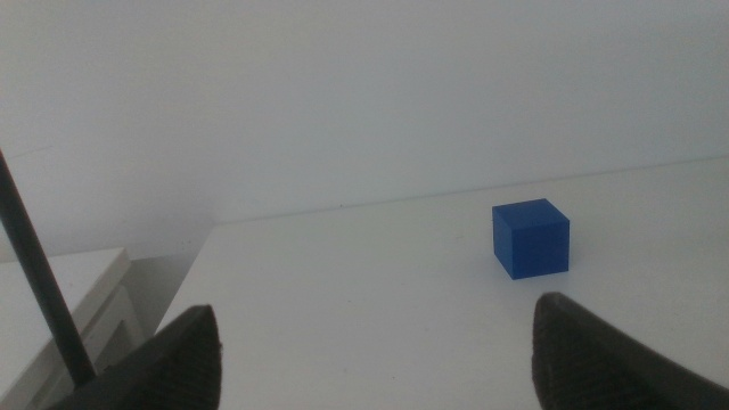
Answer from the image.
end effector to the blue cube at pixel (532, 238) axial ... 11.3 inches
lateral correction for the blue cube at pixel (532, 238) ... right
